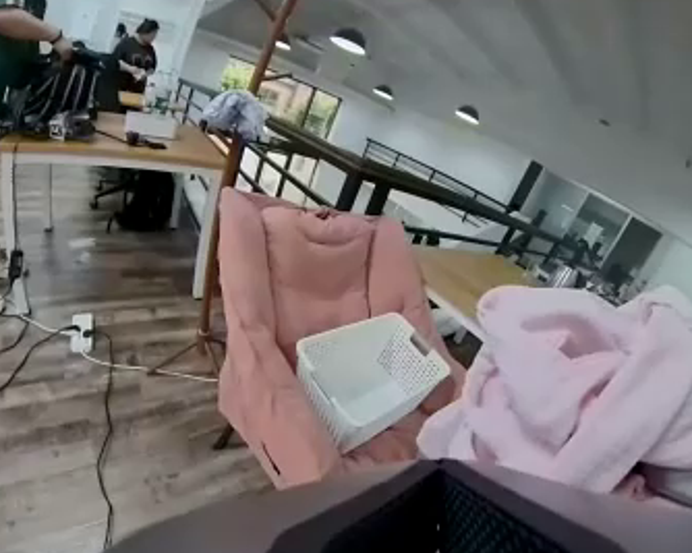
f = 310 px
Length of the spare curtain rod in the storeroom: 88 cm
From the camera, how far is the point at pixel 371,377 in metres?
0.90

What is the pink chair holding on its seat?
A white plastic basket is on the seat of the pink chair.

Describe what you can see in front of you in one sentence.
A pink padded chair holding a white plastic container stands in a bright office-like room, with a pale pink cloth to the right, wooden tables, black railings and people in the background.

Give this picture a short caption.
Pink armchair in an open workspace

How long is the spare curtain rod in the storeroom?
The spare curtain rod in the storeroom is 88 cm long.

